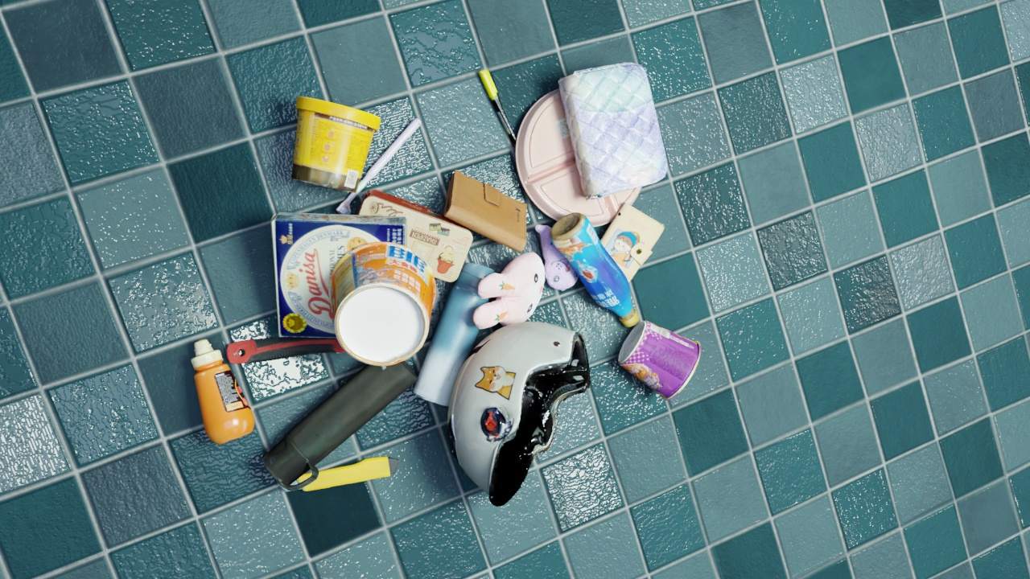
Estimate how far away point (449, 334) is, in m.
1.09
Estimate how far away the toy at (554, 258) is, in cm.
117.8
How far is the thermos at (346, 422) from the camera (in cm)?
107.6
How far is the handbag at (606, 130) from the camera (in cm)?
114.0
